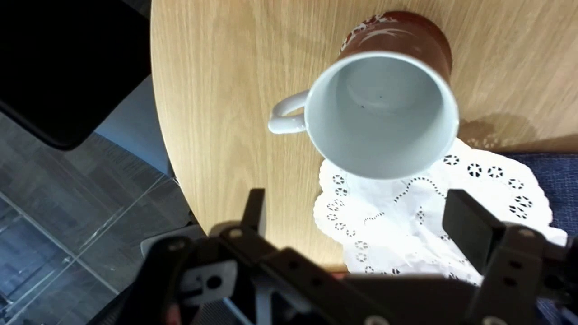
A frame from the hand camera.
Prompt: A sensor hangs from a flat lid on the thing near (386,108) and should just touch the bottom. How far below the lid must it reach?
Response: Around 8.7 cm.

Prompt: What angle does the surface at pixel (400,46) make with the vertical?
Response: Around 2°.

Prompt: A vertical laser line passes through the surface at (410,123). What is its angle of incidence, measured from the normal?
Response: Around 88°.

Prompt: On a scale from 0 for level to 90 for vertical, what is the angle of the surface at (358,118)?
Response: Around 90°.

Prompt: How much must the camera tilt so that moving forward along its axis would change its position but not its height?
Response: Around 48°.

